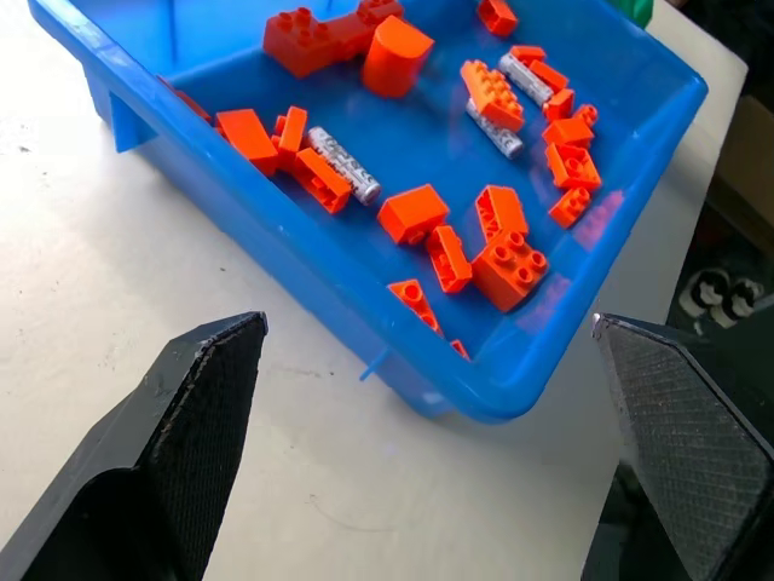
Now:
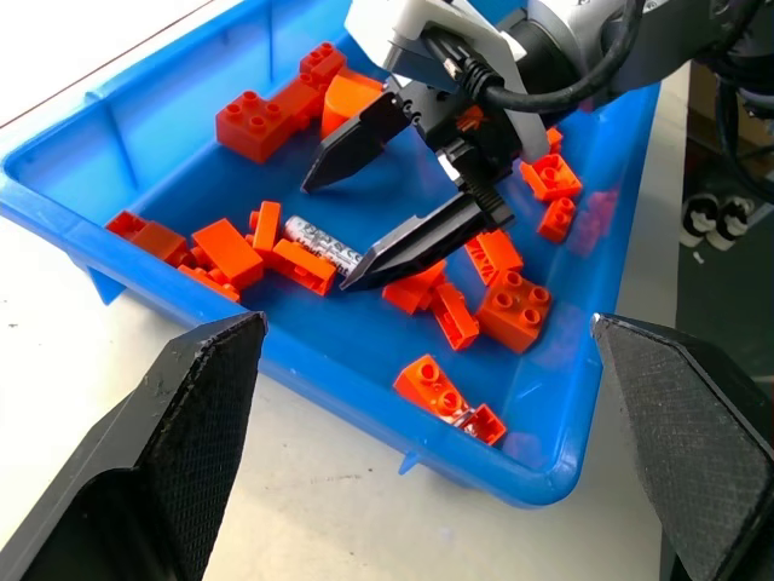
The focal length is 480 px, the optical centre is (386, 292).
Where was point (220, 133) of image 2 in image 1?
[267, 39]
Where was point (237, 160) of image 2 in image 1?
[277, 70]
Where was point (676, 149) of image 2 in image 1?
[699, 185]
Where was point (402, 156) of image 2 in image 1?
[436, 107]
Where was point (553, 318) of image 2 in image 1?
[544, 285]
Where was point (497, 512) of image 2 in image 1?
[446, 446]
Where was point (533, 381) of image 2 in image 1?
[512, 331]
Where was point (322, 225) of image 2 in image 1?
[343, 142]
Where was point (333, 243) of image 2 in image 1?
[349, 160]
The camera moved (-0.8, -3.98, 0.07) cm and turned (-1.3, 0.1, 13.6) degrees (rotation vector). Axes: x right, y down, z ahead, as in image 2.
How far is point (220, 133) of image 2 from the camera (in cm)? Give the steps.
Same point in image 1: (267, 39)
Lens distortion: small
Corrected for the turn = (267, 39) rotated by (1.3, -0.1, -13.6) degrees = (207, 61)
Disparity in y = 61 - 133 = -72 px
Pixels from centre = 61 - 292 = -231 px
Depth = (focal length * move down - pixels from centre * move ahead) / disparity = (480 * (-3.98) - (-231) * 0.07) / (-72) = (-1910.4 - (-16.17)) / (-72) = -1894.23 / (-72) = 26.3 cm
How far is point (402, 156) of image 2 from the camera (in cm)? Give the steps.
Same point in image 1: (436, 107)
Lens distortion: small
Corrected for the turn = (436, 107) rotated by (1.3, -0.1, -13.6) degrees = (389, 88)
Disparity in y = 88 - 156 = -68 px
Pixels from centre = 88 - 292 = -204 px
Depth = (focal length * move down - pixels from centre * move ahead) / disparity = (480 * (-3.98) - (-204) * 0.07) / (-68) = (-1910.4 - (-14.28)) / (-68) = -1896.12 / (-68) = 27.9 cm
